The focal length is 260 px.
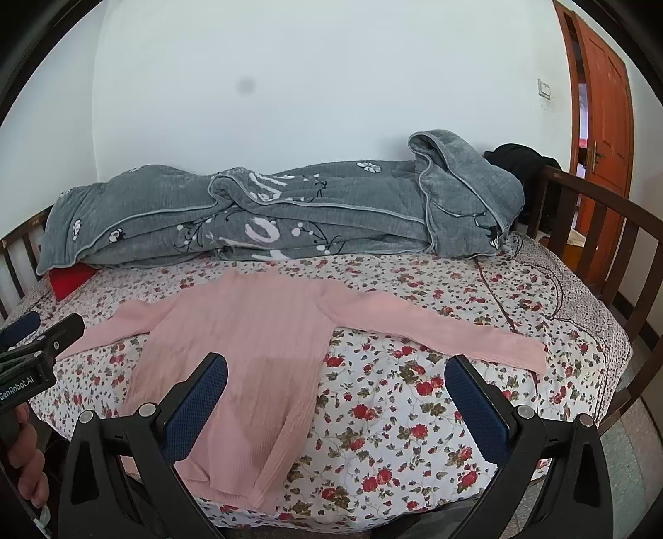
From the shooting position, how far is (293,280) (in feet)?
1.950

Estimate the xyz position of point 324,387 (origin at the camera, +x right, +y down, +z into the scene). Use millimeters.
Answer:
(-16, 143, 328)

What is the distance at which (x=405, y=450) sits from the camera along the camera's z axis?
254 millimetres

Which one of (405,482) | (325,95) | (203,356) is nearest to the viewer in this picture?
(405,482)

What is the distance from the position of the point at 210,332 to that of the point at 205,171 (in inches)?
30.18

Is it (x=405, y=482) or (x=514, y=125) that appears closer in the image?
(x=405, y=482)

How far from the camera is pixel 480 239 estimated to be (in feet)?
1.967

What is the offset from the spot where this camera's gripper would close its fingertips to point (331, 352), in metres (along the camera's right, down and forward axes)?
(-0.008, 0.071, 0.256)

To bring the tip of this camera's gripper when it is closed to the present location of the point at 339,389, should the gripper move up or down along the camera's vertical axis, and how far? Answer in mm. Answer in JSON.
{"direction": "down", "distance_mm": 108}

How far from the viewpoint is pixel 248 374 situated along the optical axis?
348 millimetres

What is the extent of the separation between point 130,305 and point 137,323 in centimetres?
9.9

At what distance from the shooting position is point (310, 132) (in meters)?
0.837

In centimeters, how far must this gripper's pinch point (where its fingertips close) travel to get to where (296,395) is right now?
22.4

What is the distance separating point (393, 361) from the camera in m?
0.353

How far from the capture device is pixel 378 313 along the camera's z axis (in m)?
0.452

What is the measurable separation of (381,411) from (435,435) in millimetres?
80

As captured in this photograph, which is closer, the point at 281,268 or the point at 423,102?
the point at 281,268

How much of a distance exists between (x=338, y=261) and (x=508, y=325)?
0.438m

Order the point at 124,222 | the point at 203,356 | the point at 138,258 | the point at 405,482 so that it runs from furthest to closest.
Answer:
the point at 138,258 → the point at 124,222 → the point at 203,356 → the point at 405,482

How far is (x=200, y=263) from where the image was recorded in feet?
2.298

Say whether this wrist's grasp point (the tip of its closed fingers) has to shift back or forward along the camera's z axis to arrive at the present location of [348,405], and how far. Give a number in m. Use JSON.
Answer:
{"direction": "forward", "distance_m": 0.176}

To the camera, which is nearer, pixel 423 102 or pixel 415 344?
pixel 415 344

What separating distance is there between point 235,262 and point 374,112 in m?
0.733

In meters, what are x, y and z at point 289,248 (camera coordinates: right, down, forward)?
(-0.127, -0.092, 0.682)

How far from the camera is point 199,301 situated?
1.716 ft

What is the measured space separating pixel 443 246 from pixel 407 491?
1.944 ft

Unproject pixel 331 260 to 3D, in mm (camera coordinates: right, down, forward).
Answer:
(-13, -58, 672)
